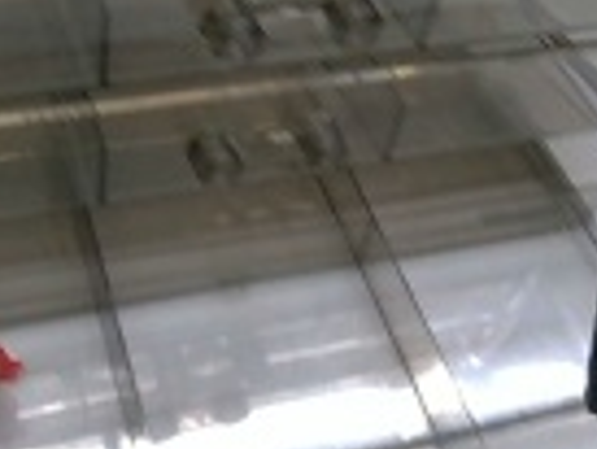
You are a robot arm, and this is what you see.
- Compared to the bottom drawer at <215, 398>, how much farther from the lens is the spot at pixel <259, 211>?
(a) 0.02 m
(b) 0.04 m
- (b) 0.04 m
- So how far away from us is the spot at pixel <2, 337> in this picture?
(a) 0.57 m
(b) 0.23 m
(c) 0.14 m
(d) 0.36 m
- (b) 0.23 m
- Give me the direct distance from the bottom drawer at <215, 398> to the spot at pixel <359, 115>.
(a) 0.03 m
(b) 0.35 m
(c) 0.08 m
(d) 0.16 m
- (c) 0.08 m
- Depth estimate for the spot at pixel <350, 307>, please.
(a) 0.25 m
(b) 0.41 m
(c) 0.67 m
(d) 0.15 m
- (a) 0.25 m
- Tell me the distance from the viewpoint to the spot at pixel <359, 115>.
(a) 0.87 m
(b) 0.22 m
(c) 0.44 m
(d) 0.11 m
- (b) 0.22 m
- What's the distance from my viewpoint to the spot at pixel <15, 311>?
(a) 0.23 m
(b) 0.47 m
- (a) 0.23 m
